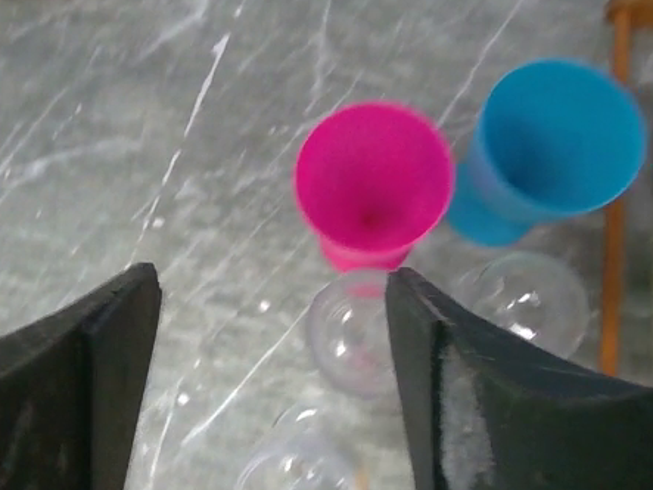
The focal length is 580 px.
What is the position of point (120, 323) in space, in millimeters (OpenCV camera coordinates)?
(-40, 15, 112)

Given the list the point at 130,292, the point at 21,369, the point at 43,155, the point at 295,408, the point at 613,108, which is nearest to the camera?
the point at 21,369

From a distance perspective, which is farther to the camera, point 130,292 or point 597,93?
point 597,93

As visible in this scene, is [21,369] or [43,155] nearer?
[21,369]

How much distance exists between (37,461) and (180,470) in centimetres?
40.0

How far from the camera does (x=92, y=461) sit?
97 millimetres

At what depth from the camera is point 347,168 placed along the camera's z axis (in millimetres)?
353

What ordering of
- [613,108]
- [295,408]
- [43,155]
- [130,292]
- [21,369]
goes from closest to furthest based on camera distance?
1. [21,369]
2. [130,292]
3. [613,108]
4. [295,408]
5. [43,155]

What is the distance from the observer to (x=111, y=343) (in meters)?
0.105

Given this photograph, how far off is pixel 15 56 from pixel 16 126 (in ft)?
0.222

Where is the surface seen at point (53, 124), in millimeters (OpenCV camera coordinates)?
(-239, -105, 488)

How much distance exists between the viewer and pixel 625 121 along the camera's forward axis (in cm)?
30.9

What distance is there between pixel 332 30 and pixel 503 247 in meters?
0.232

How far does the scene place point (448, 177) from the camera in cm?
30.3

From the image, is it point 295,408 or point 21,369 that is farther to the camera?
point 295,408

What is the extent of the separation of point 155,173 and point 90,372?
40.6 cm

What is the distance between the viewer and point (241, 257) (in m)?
0.465

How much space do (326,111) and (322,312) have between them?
16.6 cm

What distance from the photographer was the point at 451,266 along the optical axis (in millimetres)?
459

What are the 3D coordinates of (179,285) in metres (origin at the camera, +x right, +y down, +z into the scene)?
(-0.119, 0.032, 0.463)

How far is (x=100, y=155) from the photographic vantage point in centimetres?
48.2

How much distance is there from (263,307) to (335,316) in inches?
2.26

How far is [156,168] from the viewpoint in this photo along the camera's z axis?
0.479 metres
